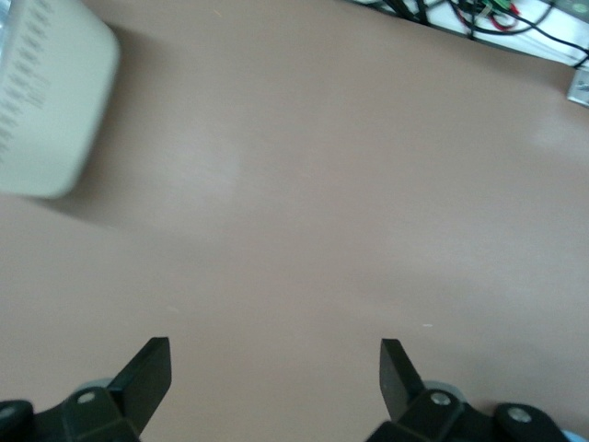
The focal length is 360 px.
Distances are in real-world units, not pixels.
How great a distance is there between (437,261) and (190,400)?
38.0 centimetres

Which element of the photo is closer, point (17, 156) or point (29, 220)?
point (17, 156)

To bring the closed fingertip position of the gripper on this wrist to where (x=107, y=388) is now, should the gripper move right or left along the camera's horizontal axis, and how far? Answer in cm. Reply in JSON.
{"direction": "left", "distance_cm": 5.1}

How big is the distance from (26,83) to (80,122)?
0.089 meters

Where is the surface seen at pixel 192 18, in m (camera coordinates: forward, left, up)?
(0.479, 0.142, 0.279)

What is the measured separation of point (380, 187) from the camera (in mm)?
469

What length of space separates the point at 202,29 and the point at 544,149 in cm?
48.0

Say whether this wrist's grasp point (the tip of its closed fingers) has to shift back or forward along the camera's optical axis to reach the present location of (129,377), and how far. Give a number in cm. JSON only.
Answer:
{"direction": "back", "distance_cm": 4.5}

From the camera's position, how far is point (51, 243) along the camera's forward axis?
0.491 meters

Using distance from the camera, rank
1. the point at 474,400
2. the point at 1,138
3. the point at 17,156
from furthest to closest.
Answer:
the point at 474,400, the point at 17,156, the point at 1,138

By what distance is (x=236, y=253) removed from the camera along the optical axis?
1.569 ft

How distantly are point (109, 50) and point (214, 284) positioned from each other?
333mm

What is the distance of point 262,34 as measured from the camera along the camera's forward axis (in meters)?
0.475

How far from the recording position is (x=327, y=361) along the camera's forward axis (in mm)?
474

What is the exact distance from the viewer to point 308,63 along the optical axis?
18.61 inches

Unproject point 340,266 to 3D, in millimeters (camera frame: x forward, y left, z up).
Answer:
(472, -58, -55)

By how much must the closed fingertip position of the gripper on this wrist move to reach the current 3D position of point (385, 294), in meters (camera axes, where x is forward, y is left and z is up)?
(0.305, -0.126, -0.029)

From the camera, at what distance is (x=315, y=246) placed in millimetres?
474

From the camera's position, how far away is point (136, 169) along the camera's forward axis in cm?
48.4

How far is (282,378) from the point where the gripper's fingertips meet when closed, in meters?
0.344

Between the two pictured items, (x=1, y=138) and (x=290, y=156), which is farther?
(x=290, y=156)

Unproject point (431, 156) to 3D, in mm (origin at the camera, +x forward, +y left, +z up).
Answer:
(466, -175, 90)

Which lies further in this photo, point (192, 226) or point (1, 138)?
point (192, 226)

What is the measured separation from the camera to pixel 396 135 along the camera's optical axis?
18.42 inches

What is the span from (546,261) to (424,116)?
0.808 feet

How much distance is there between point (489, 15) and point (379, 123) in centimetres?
19.6

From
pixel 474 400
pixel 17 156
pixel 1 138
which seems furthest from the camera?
pixel 474 400
